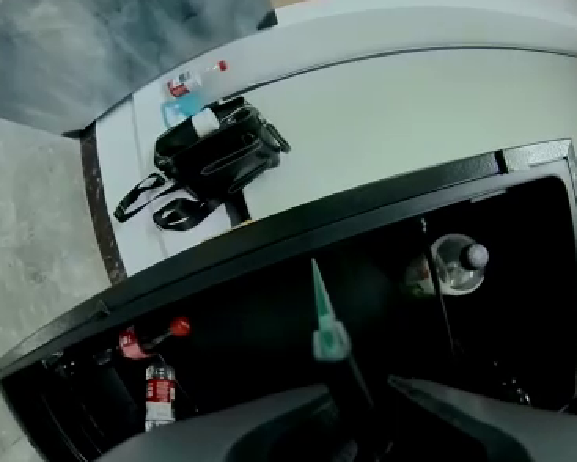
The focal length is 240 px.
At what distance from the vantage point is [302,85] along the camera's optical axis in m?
0.874

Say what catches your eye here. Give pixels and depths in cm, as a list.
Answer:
- shelf [236,321]: 53.0 cm

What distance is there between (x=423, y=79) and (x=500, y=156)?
0.894 meters

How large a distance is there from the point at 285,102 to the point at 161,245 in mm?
652

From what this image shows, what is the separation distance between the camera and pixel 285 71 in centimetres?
87.3

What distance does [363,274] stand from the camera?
18.52 inches

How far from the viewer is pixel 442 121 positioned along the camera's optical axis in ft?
2.474

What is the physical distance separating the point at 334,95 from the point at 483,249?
0.839 metres

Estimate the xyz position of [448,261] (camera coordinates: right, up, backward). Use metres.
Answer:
(0.188, -0.033, -0.237)

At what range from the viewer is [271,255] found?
0.185 m

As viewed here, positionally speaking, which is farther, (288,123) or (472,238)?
(288,123)

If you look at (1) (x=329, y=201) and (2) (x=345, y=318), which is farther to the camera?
(2) (x=345, y=318)

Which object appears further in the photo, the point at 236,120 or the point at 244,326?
the point at 236,120

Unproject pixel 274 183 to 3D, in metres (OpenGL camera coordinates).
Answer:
(-0.053, 0.172, -0.882)

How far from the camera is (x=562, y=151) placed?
0.134 m

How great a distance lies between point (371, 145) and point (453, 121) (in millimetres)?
352

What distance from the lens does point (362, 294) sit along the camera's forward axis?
47.1 centimetres

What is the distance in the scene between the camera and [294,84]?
34.69 inches
